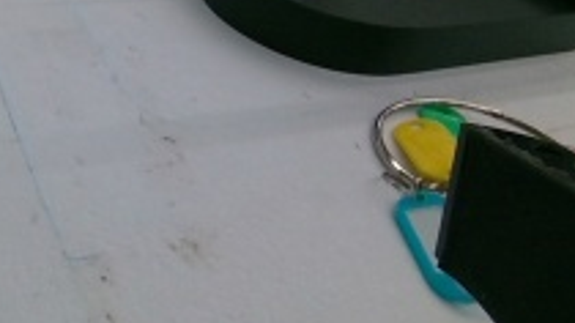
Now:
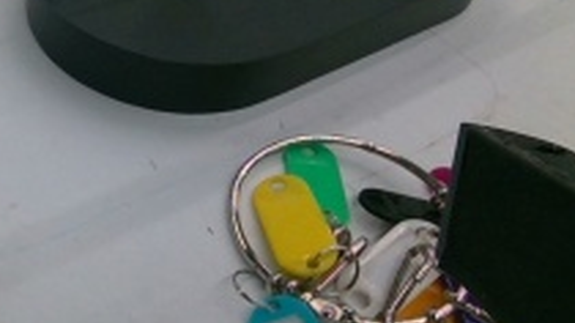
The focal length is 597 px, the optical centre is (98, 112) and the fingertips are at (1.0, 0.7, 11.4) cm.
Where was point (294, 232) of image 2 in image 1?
[434, 154]
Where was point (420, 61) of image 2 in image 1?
[539, 74]
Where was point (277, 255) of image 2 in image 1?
[419, 167]
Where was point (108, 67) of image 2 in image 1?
[273, 20]
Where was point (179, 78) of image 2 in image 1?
[335, 33]
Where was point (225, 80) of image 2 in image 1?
[374, 42]
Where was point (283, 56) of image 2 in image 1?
[427, 31]
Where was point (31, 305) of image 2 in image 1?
[213, 161]
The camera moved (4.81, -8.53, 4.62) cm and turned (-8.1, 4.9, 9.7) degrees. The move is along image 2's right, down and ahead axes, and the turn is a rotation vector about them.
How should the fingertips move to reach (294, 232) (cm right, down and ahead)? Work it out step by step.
In image 1: (434, 154)
Lens distortion: small
Without the rotation = (434, 154) rotated by (8.1, -4.9, -9.7) degrees = (367, 19)
Shift in y = 19 - 232 = -213 px
Pixels from centre = 19 - 112 = -93 px
Depth = (focal length * move down - pixels from centre * move ahead) / shift = (597 * (-8.53) - (-93) * 4.62) / (-213) = (-5092.41 - (-429.66)) / (-213) = -4662.75 / (-213) = 21.9 cm
Right of the camera = (x - centre x) * depth / focal length = (294 - 98) * 21.9 / 597 = 7.2 cm
Down from the camera = (y - centre y) * depth / focal length = (232 - 112) * 21.9 / 597 = 4.4 cm
Offset = (right, down, depth) - fingertips = (7.2, 4.4, 21.9) - (1.0, 0.7, 11.4) = (6.2, 3.7, 10.5) cm
Between the fingers? no
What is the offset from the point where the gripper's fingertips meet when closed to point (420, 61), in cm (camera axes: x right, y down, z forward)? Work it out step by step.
In image 1: (539, 74)
Lens distortion: small
Without the rotation = (539, 74) rotated by (8.1, -4.9, -9.7) degrees = (456, -75)
Shift in y = -75 - 61 = -136 px
Pixels from centre = -75 - 112 = -187 px
Depth = (focal length * move down - pixels from centre * move ahead) / shift = (597 * (-8.53) - (-187) * 4.62) / (-136) = (-5092.41 - (-863.94)) / (-136) = -4228.47 / (-136) = 31.1 cm
Right of the camera = (x - centre x) * depth / focal length = (420 - 98) * 31.1 / 597 = 16.8 cm
Down from the camera = (y - centre y) * depth / focal length = (61 - 112) * 31.1 / 597 = -2.7 cm
Offset = (right, down, depth) - fingertips = (16.8, -2.7, 31.1) - (1.0, 0.7, 11.4) = (15.8, -3.4, 19.7) cm
Between the fingers? no
